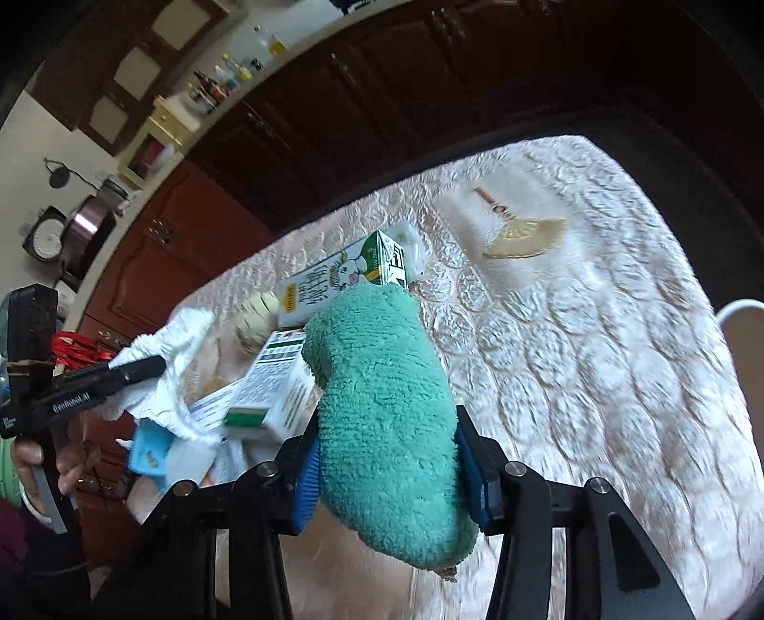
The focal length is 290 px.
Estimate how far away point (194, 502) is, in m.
0.061
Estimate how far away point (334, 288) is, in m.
0.202
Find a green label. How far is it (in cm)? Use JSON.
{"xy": [246, 417], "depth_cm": 18.1}
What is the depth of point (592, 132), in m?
0.789
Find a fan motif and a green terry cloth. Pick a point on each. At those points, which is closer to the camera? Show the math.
Fan motif: at (525, 239), depth ≈ 18.9 cm
Green terry cloth: at (382, 406), depth ≈ 9.3 cm
Depths: 9.3 < 18.9
Closer: green terry cloth
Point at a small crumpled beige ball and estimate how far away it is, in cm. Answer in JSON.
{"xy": [256, 320], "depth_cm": 28.8}
